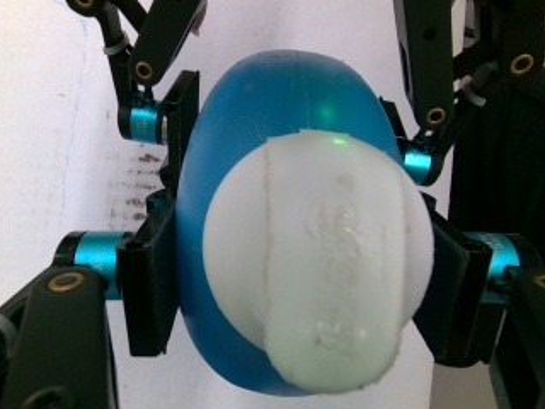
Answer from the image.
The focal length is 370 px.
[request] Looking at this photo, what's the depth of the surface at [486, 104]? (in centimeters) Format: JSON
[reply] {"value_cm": 43.5}
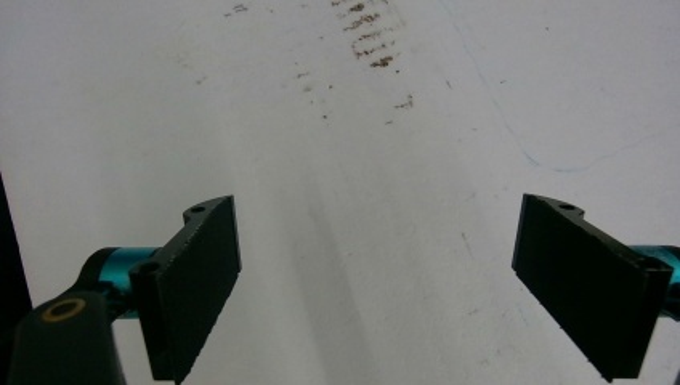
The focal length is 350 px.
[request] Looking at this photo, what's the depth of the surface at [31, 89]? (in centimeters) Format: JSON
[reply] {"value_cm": 21.1}
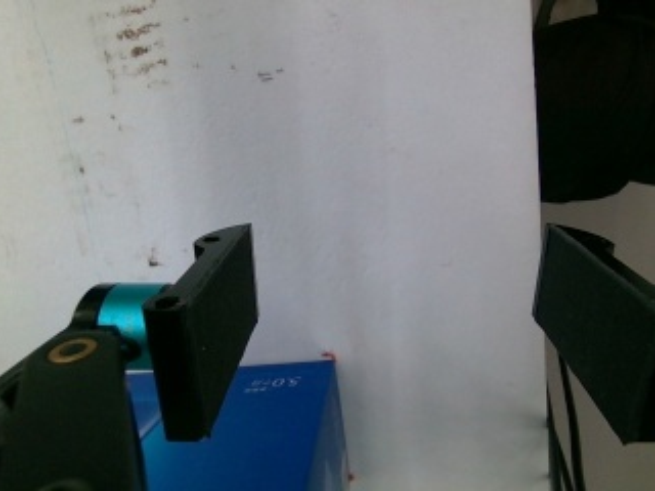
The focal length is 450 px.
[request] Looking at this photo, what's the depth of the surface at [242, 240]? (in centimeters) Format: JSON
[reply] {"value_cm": 10.9}
